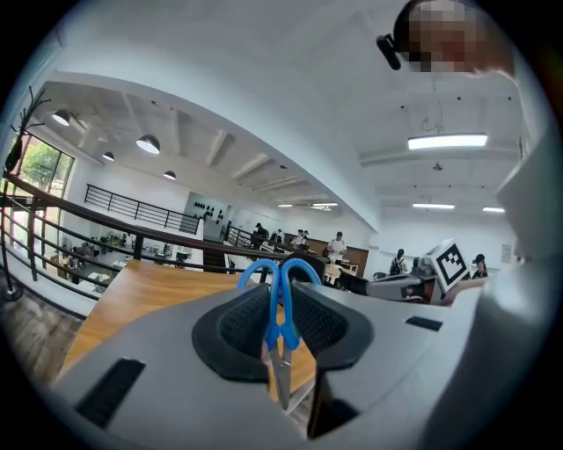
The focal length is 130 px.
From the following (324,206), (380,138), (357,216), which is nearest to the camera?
(380,138)

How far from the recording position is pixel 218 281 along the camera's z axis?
91.0cm

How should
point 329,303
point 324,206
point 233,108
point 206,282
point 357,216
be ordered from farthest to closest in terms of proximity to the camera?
point 324,206
point 357,216
point 233,108
point 206,282
point 329,303

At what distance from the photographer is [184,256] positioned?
4570 millimetres

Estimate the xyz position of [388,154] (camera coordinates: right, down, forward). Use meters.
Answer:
(2.521, -1.556, 2.377)

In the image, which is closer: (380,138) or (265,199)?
(380,138)

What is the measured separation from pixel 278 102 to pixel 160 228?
19.887ft

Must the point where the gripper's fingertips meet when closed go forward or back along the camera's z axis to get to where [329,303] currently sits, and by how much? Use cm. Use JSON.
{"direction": "back", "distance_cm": 3.8}

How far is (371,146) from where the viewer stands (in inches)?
94.46

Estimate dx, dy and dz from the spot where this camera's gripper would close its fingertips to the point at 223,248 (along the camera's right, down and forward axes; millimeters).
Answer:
(-554, 210, 1094)

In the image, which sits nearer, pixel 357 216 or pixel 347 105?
pixel 347 105

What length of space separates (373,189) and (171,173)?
23.396ft

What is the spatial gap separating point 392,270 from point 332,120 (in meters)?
3.883

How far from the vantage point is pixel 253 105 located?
122.9 centimetres

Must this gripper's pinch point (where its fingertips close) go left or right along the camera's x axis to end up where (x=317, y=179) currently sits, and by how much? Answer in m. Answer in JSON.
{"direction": "right", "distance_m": 0.583}

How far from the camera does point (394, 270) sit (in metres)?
2.731

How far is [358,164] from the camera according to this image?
3.002 metres

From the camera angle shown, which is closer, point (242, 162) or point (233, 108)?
point (233, 108)

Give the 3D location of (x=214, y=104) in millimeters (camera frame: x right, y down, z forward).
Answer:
(-640, -1144, 962)

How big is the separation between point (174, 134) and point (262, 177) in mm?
3645

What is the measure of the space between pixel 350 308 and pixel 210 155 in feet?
18.794

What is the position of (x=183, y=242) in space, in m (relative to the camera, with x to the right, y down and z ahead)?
(-0.823, 0.181, 0.982)

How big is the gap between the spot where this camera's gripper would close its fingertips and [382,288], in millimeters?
205

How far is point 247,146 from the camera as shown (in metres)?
3.744

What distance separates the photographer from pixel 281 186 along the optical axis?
232.04 inches

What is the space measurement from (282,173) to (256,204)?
2544 millimetres

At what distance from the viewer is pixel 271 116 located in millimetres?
1390
